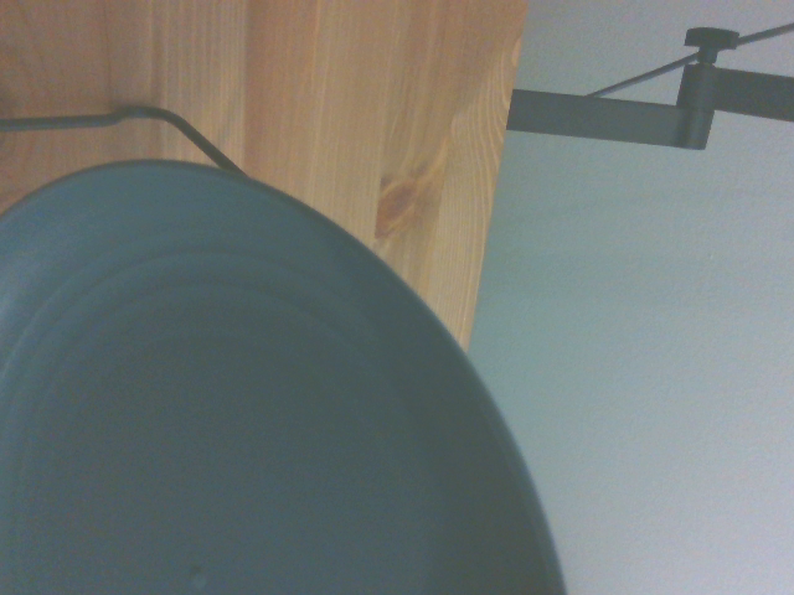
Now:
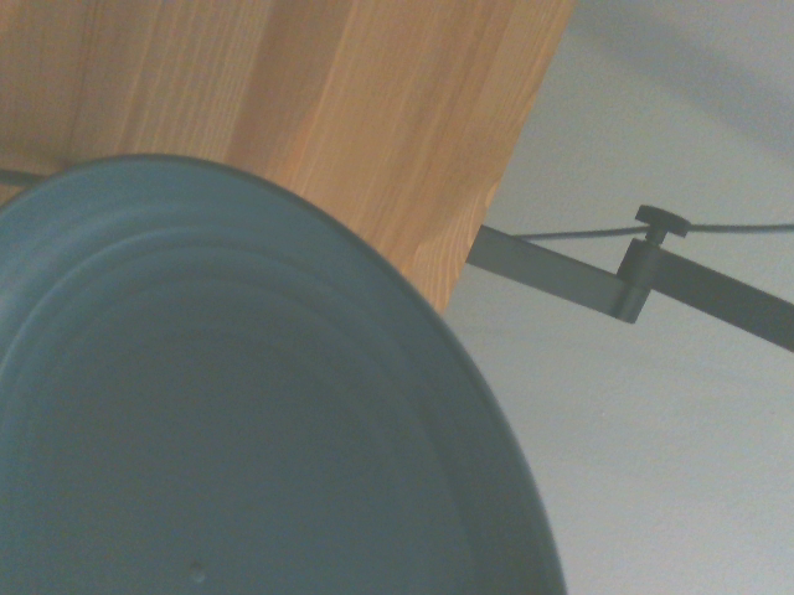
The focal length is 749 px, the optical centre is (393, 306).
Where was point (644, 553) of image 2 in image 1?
[785, 389]
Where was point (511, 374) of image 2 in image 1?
[616, 244]
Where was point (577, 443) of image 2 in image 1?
[695, 295]
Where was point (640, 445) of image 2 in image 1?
[760, 282]
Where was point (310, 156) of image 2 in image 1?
[322, 53]
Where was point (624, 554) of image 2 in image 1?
[765, 394]
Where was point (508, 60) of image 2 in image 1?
out of view
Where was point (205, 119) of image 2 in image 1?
[217, 40]
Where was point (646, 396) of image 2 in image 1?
[756, 231]
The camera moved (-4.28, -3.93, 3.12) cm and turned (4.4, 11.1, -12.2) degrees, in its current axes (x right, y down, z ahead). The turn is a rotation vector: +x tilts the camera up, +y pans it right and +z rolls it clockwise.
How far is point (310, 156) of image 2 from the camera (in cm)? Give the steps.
Match in image 1: (322, 53)
Lens distortion: small
Corrected for the turn = (322, 53) rotated by (-4.4, -11.1, 12.2) degrees = (226, 84)
Disparity in x = 226 − 310 = -84 px
Pixels from centre = 226 − 393 = -167 px
Depth = (focal length × move right − pixels from centre × move ahead) ÷ disparity = (749 × (-4.28) − (-167) × 3.12) ÷ (-84) = (-3205.72 − (-521.04)) ÷ (-84) = -2684.68 ÷ (-84) = 32.0 cm
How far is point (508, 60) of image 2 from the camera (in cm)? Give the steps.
Match in image 1: out of view, so can't triangulate
Estimated depth ≈ 37.4 cm
